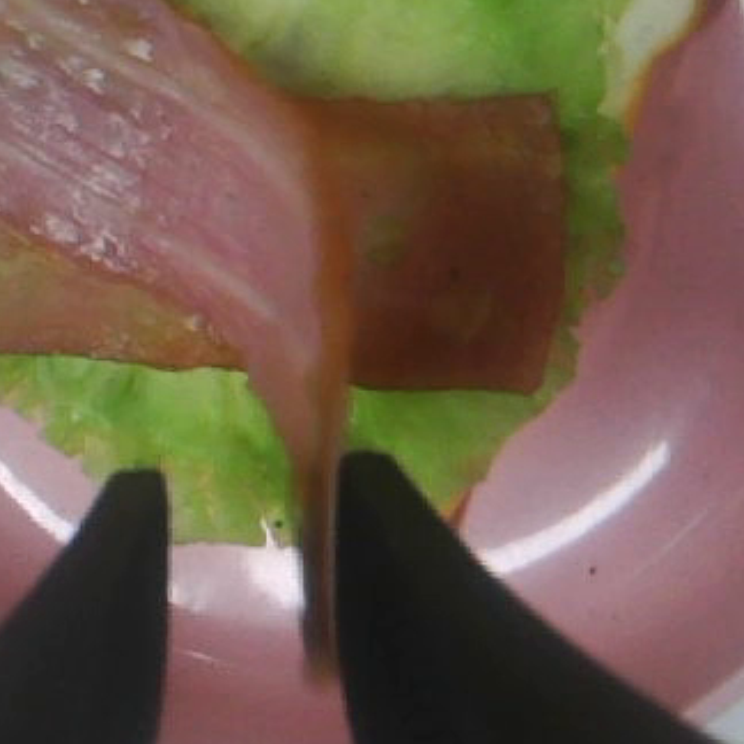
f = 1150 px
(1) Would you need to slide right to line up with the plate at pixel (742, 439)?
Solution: yes
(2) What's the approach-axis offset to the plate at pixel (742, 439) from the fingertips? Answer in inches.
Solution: The plate at pixel (742, 439): 1.8 in.
